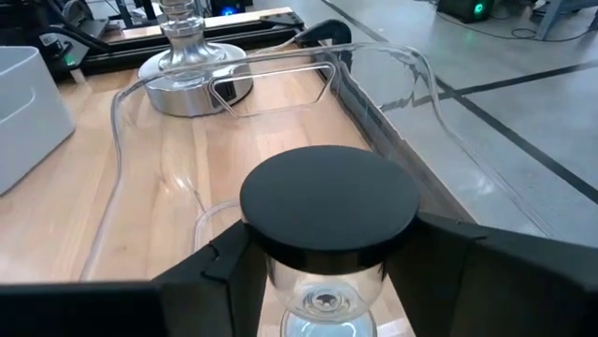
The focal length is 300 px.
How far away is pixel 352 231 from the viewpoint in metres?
0.073

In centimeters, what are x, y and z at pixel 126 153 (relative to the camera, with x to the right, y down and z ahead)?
(-16.4, -1.3, 29.1)

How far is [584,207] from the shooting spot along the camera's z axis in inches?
48.14

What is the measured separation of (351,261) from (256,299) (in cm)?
2.8

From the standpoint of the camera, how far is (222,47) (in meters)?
0.375

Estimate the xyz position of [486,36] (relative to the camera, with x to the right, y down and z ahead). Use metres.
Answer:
(1.598, -1.112, 2.546)

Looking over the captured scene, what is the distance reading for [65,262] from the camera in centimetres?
20.6

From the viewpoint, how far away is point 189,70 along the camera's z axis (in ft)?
1.068

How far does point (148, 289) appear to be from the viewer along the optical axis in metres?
0.034

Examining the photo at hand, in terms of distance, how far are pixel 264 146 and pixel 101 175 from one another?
148mm

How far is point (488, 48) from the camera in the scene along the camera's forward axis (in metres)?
2.373

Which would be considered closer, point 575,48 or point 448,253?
point 448,253

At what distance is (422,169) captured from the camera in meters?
0.237

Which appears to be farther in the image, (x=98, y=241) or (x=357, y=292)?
(x=98, y=241)

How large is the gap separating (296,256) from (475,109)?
79.55 inches

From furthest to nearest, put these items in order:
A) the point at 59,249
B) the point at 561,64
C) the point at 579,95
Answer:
the point at 561,64
the point at 579,95
the point at 59,249

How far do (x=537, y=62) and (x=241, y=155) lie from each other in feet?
8.791

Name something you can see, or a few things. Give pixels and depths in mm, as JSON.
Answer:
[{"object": "black-capped hourglass", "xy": [327, 220], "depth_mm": 77}]
